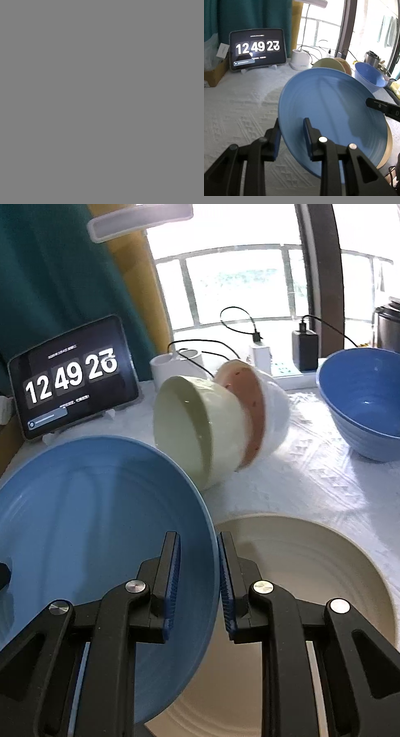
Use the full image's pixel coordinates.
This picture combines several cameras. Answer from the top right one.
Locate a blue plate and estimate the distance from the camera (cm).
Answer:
(333,102), 17.2 cm

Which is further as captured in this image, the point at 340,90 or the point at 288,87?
the point at 340,90

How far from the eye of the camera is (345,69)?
29.7 centimetres

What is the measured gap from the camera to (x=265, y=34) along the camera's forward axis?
0.345m

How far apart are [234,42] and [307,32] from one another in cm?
183.5

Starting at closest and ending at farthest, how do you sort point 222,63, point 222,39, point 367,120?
point 367,120
point 222,63
point 222,39

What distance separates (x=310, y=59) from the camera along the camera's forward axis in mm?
524

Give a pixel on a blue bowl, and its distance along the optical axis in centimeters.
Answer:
[368, 76], 40.4 centimeters

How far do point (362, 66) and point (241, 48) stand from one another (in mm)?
544

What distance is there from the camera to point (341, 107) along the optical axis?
169 millimetres

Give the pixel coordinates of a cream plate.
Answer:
[389, 147]

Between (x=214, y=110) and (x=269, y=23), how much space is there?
41.2 cm

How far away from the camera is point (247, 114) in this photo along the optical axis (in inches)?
8.18

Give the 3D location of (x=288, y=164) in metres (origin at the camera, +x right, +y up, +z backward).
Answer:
(-0.021, -0.118, -0.146)

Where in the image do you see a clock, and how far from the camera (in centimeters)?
[258,48], 34.4 centimeters

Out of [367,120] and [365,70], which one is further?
[365,70]

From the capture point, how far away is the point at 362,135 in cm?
13.9

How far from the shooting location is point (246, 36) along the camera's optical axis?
30.3 centimetres

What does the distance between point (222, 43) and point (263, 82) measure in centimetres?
21.1

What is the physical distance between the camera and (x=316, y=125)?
13.7cm

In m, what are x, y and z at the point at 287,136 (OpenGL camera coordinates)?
(-0.014, -0.039, -0.094)
